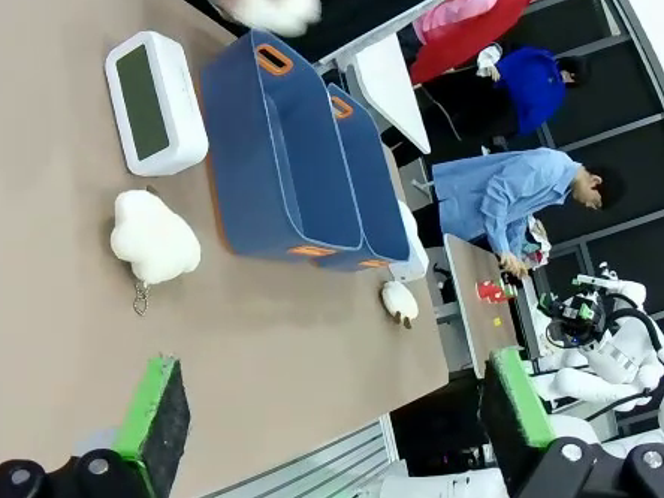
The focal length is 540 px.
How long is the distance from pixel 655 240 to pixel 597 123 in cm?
122.2

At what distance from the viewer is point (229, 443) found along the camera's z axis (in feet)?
1.69

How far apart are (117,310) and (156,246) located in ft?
0.22

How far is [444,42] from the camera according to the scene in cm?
240.6

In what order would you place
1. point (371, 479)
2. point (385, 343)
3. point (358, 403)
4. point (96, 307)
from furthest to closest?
1. point (371, 479)
2. point (385, 343)
3. point (358, 403)
4. point (96, 307)

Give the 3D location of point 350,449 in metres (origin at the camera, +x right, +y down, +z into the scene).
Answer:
(0.036, 0.396, 1.023)

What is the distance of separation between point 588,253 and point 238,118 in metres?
4.61

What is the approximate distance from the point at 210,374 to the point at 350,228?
300 millimetres

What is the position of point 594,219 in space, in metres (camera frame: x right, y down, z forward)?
(2.375, -0.251, 4.519)

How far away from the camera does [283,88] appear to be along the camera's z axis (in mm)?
775

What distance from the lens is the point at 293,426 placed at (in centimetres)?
62.5

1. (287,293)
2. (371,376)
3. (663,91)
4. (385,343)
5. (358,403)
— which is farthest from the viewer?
(663,91)

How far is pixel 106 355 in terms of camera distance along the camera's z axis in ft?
1.36

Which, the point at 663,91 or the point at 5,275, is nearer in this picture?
the point at 5,275

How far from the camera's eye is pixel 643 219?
4277 mm

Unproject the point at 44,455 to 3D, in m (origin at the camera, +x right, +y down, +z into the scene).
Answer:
(-0.205, 0.150, 0.331)

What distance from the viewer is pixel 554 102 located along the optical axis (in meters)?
3.20

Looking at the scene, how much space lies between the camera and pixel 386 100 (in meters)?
1.49

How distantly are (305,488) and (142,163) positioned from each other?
2.049 ft

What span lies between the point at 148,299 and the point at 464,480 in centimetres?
79.6

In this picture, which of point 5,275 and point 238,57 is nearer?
point 5,275

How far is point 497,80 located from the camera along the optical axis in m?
3.24

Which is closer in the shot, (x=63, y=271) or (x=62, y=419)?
(x=62, y=419)
